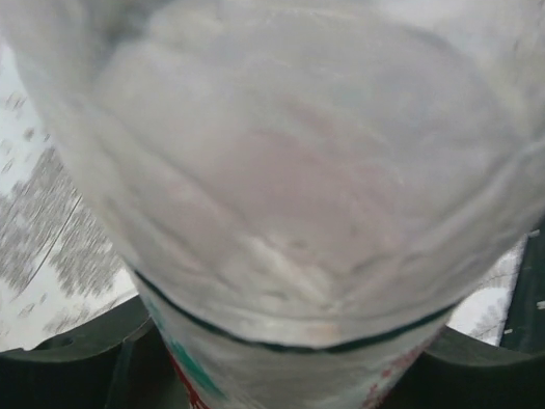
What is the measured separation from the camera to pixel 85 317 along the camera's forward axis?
0.24 meters

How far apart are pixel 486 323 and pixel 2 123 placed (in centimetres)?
34.5

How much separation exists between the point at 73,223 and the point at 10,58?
113mm

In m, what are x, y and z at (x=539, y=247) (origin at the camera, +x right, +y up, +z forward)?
(0.200, -0.032, 0.299)

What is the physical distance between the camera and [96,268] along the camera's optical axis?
0.25m

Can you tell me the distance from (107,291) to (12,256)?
0.193 ft

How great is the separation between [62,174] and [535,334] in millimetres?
342

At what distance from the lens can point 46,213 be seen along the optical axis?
0.811ft

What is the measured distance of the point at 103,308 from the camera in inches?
9.58

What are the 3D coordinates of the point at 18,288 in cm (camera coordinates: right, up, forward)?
(-15.1, -4.9, 23.8)

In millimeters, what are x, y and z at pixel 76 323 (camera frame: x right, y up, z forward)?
(-117, -71, 240)

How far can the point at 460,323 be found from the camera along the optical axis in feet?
0.90

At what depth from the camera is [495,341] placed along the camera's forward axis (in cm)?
27.9

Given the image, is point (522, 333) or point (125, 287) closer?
point (125, 287)

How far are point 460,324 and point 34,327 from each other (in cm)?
27.3

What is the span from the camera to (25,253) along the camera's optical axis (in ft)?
0.79

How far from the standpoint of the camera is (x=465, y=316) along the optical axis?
277mm

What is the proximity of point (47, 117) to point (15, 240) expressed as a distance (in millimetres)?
78

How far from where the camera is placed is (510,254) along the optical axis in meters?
0.29
